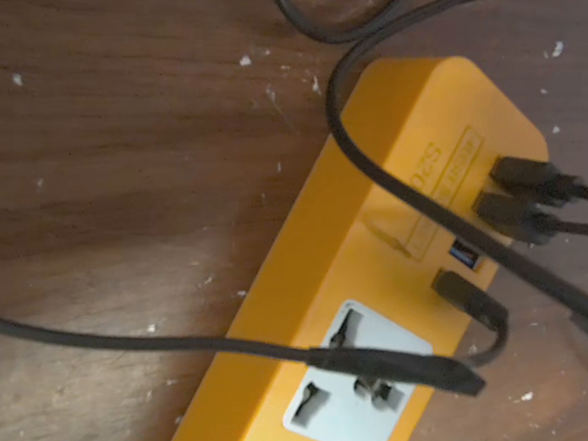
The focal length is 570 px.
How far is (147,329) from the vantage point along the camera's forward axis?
155mm

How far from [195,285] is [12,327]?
0.05 metres

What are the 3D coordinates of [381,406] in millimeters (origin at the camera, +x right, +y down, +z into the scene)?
(25, 49, 157)

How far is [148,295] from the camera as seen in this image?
15.4cm

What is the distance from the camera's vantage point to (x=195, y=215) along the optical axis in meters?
0.16

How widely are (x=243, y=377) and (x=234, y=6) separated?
0.09 m

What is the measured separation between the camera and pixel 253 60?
160 mm

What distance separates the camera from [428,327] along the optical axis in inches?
6.25

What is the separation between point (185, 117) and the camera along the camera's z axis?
0.500 feet

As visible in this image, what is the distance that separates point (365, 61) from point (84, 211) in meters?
0.09

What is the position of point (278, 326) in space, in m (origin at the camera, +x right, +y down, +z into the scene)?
(-0.004, 0.026, 0.149)

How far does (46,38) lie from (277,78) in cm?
6.1

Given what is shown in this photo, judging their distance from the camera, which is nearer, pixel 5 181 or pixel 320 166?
pixel 5 181

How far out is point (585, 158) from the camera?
21.5cm

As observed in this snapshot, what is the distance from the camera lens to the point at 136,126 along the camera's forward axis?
14.6cm

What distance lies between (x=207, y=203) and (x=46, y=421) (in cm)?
6.6

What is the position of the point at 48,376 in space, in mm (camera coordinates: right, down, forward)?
(-62, 37, 145)

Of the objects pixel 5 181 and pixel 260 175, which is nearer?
pixel 5 181

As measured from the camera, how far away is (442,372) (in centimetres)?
11.1

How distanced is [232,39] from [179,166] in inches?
1.39
